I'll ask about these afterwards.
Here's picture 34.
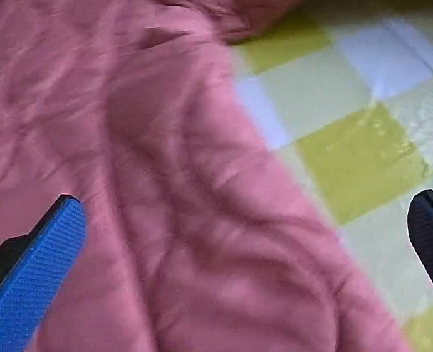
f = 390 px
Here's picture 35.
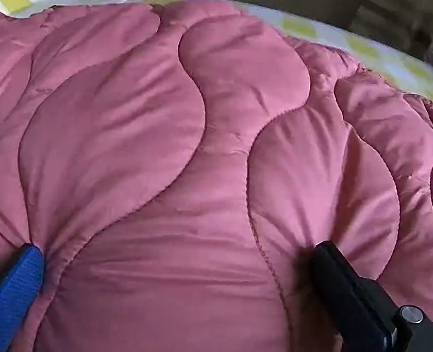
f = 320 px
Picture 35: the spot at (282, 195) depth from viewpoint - 12 cm
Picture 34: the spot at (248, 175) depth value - 17 cm
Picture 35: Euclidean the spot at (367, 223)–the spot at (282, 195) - 4 cm
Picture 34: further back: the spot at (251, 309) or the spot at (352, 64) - The spot at (352, 64)
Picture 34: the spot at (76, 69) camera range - 26 cm
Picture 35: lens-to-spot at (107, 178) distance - 11 cm
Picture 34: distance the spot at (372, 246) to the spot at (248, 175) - 6 cm
